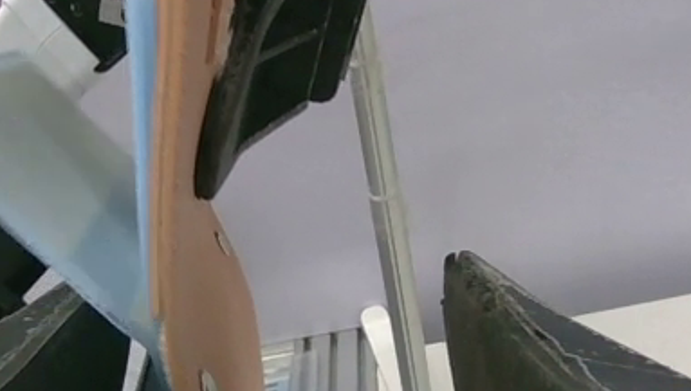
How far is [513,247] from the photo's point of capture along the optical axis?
31.05 inches

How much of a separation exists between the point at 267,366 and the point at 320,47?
64.2 centimetres

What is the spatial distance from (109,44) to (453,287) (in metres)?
0.239

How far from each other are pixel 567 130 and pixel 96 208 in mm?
660

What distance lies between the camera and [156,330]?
108 millimetres

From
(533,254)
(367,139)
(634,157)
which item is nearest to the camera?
(367,139)

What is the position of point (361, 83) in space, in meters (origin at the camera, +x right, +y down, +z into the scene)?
(0.010, -0.073, 0.512)

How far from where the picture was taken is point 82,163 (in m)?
0.121

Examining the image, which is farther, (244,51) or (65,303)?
(244,51)

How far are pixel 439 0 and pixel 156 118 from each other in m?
0.600

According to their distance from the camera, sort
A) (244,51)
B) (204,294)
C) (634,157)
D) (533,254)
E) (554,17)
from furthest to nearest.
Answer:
(533,254)
(634,157)
(554,17)
(244,51)
(204,294)

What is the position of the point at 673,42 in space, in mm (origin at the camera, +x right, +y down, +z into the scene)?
(281, -132, 685)

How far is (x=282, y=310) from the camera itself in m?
0.840

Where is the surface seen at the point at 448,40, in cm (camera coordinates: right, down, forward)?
(8.9, -13.7, 69.1)

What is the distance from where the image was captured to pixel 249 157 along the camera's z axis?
0.755 meters

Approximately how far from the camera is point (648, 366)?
0.095 m

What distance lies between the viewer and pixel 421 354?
0.630 m

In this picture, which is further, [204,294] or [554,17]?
[554,17]

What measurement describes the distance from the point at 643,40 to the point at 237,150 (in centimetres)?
58.0

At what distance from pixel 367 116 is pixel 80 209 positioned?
1.374ft

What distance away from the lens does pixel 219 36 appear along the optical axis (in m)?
0.135

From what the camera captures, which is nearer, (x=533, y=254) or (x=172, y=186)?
(x=172, y=186)

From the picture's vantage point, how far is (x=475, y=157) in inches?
29.27
